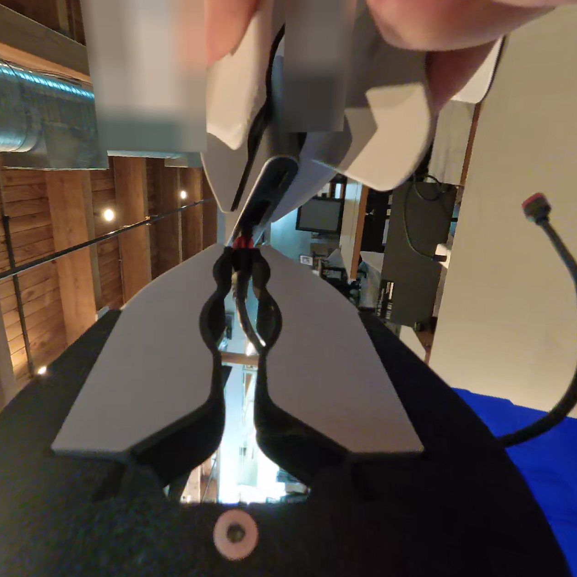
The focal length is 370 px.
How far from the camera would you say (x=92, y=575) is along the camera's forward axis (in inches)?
1.70

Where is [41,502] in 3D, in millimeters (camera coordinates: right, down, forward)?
(-38, 32, 52)

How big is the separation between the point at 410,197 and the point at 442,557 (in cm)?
63.6

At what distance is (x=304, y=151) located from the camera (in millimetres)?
124

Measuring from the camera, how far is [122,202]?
4.42 metres

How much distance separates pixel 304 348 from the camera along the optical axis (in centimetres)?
8.5

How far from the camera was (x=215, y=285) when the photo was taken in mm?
103

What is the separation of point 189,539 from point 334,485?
24 millimetres

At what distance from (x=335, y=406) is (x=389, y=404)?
11 millimetres

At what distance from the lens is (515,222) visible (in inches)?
15.47

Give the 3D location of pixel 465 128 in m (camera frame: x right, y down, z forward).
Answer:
(0.234, -0.220, 0.537)

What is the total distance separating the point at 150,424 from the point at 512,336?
15.51 inches

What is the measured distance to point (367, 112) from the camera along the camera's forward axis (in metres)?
0.10

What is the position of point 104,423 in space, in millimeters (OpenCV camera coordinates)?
(-34, 24, 64)

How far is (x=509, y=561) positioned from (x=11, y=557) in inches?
2.60

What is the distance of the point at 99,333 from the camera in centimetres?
8.2

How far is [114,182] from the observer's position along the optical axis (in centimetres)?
435.3
